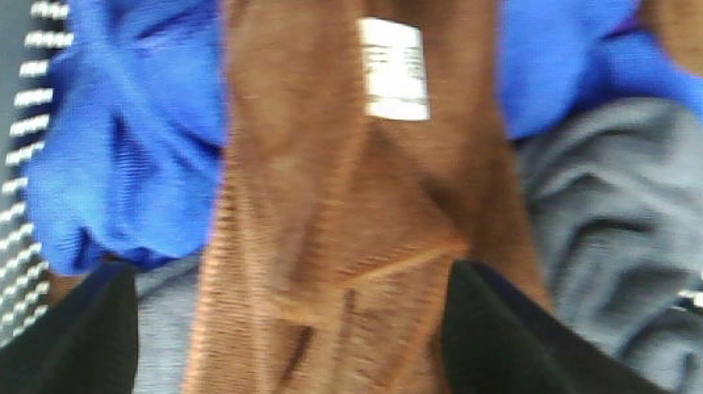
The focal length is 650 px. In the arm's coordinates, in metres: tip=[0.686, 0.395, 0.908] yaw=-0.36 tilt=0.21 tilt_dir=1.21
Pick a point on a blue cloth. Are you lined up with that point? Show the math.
Blue cloth: at (128, 143)
Spot straight below the gripper: (286, 258)
Error right in the image ≈ -0.052 m
Error up in the image ≈ 0.014 m
Image right, in the arm's axes = (cos(yaw), sin(yaw)) = (cos(-0.36), sin(-0.36)) = (0.936, -0.352)
Image up, in the arm's axes = (-sin(yaw), cos(yaw)) = (0.352, 0.936)
Move = error right × image right + error up × image up = -0.052 × (0.936, -0.352) + 0.014 × (0.352, 0.936) = (-0.044, 0.031) m
New position = tip + move = (0.686, 0.395) + (-0.044, 0.031) = (0.642, 0.426) m
Distance to move = √((-0.044)² + 0.031²) = 0.054 m
Lined up (within 0.02 m)? 0.054 ≥ 0.02, so no
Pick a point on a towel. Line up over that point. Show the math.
Towel: at (317, 195)
Spot straight below the gripper: (286, 258)
Error right in the image ≈ 0.006 m
Error up in the image ≈ 0.014 m
Image right, in the arm's axes = (cos(yaw), sin(yaw)) = (cos(-0.36), sin(-0.36)) = (0.936, -0.352)
Image up, in the arm's axes = (-sin(yaw), cos(yaw)) = (0.352, 0.936)
Move = error right × image right + error up × image up = 0.006 × (0.936, -0.352) + 0.014 × (0.352, 0.936) = (0.011, 0.011) m
New position = tip + move = (0.686, 0.395) + (0.011, 0.011) = (0.697, 0.406) m
Distance to move = √(0.011² + 0.011²) = 0.016 m
Lined up already (within 0.02 m)? 0.016 < 0.02, so yes
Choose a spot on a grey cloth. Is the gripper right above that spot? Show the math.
Grey cloth: at (620, 209)
Spot straight below the gripper: (286, 258)
Error right in the image ≈ 0.117 m
Error up in the image ≈ -0.006 m (measured in the arm's xy plane; from this camera angle, the point appears above the landing spot)
Image right, in the arm's axes = (cos(yaw), sin(yaw)) = (cos(-0.36), sin(-0.36)) = (0.936, -0.352)
Image up, in the arm's axes = (-sin(yaw), cos(yaw)) = (0.352, 0.936)
Move = error right × image right + error up × image up = 0.117 × (0.936, -0.352) + (-0.006) × (0.352, 0.936) = (0.107, -0.047) m
New position = tip + move = (0.686, 0.395) + (0.107, -0.047) = (0.793, 0.348) m
Distance to move = √(0.107² + (-0.047)²) = 0.117 m
Lined up (within 0.02 m)? 0.117 ≥ 0.02, so no
